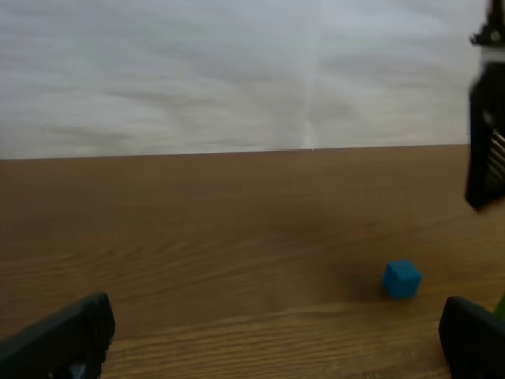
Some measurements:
Would the test x < width / 2 evaluate to true for the blue cube at column 402, row 277?
No.
If you swept your gaze across the photo from one side edge to the other, which edge, left or right, should you start from to reach the blue cube at column 402, row 277 as early as possible?
Right.
